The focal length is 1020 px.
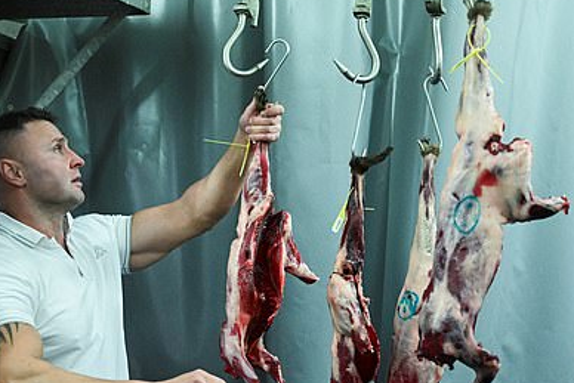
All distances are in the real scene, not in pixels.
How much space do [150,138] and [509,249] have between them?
42.2 inches

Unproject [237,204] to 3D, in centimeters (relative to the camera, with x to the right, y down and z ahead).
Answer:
(-14, 4, 279)

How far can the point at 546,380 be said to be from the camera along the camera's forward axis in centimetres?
246

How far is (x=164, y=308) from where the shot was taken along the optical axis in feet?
9.46

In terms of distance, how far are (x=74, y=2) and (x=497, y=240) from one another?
145 centimetres

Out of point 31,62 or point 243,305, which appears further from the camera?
point 31,62

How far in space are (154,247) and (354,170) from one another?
818 millimetres

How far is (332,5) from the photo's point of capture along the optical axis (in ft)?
8.77

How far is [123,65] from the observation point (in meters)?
2.96

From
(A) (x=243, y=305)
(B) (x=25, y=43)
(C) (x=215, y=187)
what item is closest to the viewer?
(A) (x=243, y=305)

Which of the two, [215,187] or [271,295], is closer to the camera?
[271,295]

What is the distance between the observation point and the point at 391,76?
2.68 metres

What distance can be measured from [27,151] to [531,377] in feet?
4.46

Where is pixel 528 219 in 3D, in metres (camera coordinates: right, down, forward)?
(0.43, 0.05, 1.85)

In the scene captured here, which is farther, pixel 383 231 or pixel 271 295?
pixel 383 231

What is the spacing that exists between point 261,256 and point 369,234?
0.61 m

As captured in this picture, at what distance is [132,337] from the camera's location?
291cm

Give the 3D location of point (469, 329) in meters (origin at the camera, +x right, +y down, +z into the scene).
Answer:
(0.33, 0.25, 1.85)

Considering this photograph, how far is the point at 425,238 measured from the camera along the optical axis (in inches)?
79.7

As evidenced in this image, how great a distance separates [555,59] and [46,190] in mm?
1283

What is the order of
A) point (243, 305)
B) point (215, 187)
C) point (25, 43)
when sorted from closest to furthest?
point (243, 305), point (215, 187), point (25, 43)

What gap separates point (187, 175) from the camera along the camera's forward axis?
2.90m

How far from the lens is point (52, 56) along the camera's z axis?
119 inches
